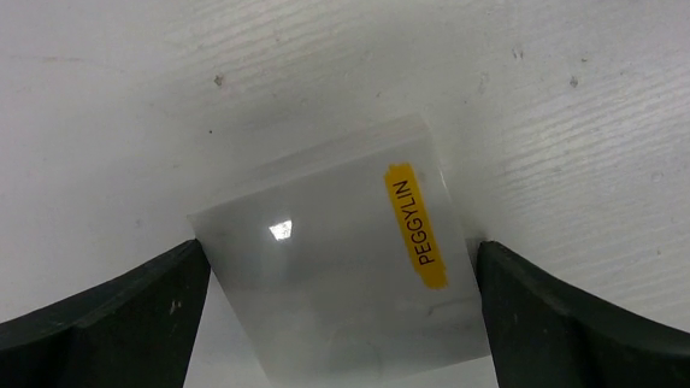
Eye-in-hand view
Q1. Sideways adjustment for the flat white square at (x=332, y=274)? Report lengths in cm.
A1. 0.2 cm left

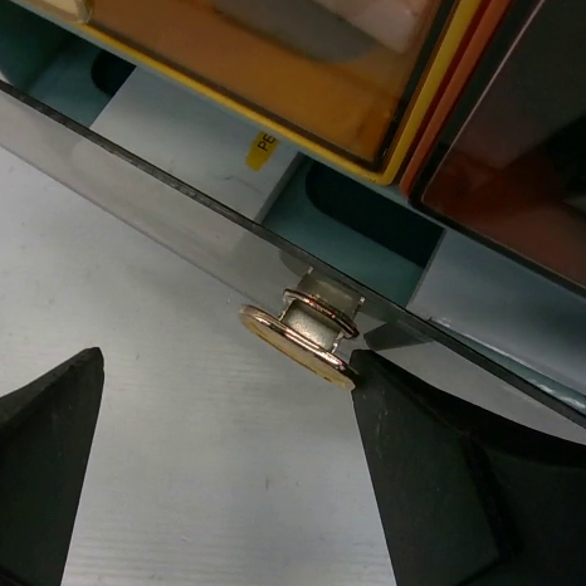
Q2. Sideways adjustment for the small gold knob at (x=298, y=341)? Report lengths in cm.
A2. 2.0 cm right

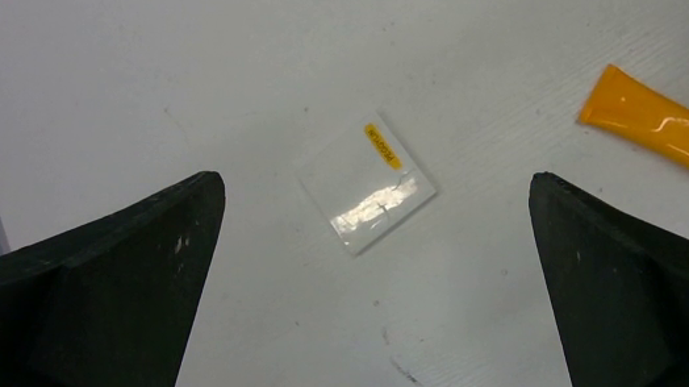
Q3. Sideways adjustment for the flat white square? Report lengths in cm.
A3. 1.5 cm left

